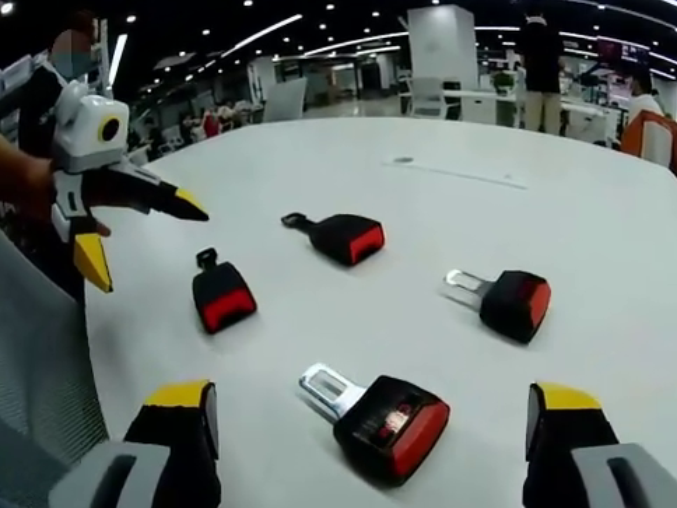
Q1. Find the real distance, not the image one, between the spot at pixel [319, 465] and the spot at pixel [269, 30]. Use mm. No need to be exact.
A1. 6849 mm.

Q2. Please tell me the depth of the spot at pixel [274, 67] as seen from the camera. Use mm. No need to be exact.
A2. 5605 mm.

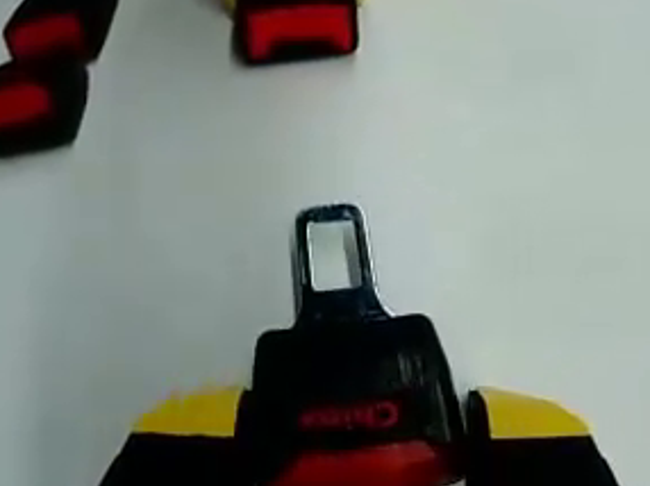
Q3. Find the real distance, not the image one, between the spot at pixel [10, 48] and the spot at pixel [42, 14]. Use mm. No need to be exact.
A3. 25 mm.

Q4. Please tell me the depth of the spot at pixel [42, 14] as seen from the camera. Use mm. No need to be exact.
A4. 186 mm.

